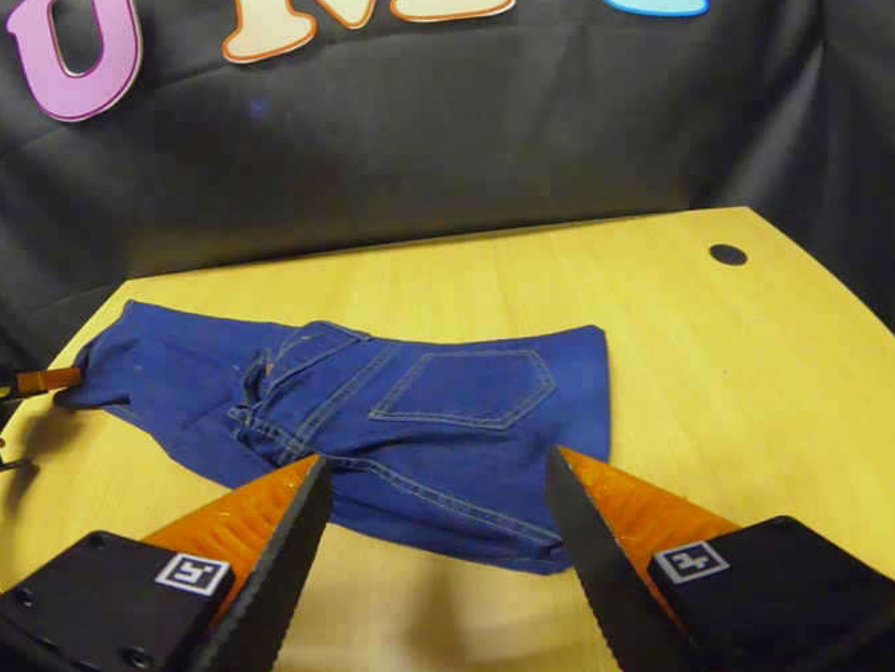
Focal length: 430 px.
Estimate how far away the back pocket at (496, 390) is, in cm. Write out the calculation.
True size ≈ 12.6 cm
Opposite edges: (392, 390), (553, 390)
Apparent size = 553 − 392 = 161 px
Depth = focal length × true size / apparent size = 430 × 12.6 / 161 = 33.7 cm
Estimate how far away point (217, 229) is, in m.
0.60
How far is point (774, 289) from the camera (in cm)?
40.7
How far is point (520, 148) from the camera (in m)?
0.53
